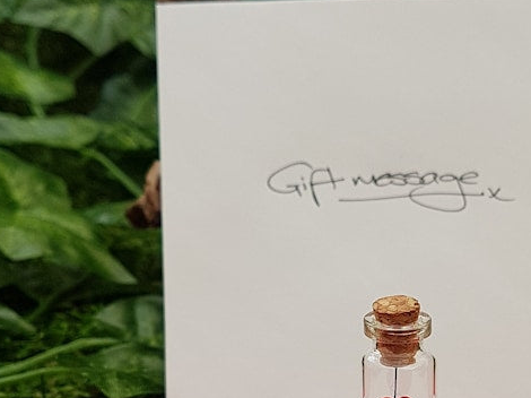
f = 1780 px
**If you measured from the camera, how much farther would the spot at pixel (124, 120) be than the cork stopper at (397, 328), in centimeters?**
16.8 cm

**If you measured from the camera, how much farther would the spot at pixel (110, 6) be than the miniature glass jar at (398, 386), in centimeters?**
13.8 cm

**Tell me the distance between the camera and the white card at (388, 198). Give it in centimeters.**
39.5 cm

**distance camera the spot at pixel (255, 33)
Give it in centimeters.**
39.6 cm

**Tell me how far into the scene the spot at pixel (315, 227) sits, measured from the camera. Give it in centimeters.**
39.2 cm

